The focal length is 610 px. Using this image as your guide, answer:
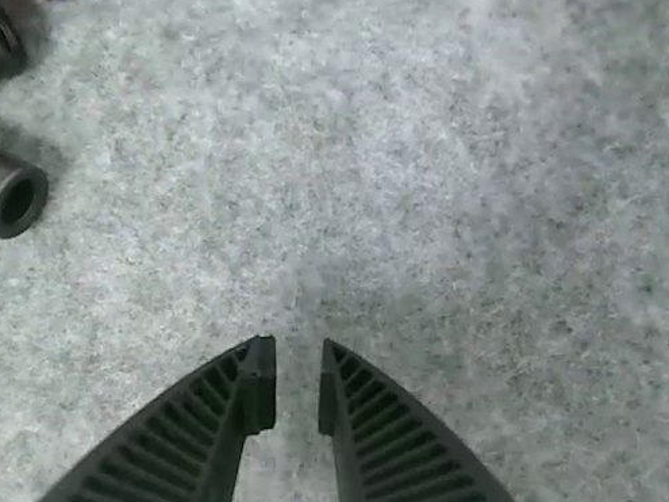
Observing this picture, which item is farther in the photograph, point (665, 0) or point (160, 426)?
point (665, 0)

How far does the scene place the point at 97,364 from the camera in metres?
0.139

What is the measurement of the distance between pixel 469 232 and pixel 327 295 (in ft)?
0.116

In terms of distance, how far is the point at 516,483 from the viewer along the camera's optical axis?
133 millimetres

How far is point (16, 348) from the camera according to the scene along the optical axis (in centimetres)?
14.0

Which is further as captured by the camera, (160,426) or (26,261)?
(26,261)

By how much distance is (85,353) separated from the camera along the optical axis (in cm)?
14.0

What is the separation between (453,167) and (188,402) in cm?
7.8

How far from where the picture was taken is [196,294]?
0.460 feet

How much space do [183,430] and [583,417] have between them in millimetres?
87

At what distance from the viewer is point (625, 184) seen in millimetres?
139

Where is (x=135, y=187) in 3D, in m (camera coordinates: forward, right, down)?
(0.143, -0.047, -0.015)

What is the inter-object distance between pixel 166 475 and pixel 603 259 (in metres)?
0.102

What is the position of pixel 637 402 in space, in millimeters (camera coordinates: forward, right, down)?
(134, 66, 33)

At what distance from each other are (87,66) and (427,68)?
81 millimetres

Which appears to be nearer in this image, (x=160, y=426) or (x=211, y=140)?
(x=160, y=426)

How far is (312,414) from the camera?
0.136m

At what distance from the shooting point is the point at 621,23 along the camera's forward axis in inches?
5.60

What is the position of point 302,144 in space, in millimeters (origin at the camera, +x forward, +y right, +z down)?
(143, -8, -25)

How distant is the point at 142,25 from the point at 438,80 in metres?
0.072

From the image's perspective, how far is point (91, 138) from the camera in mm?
145
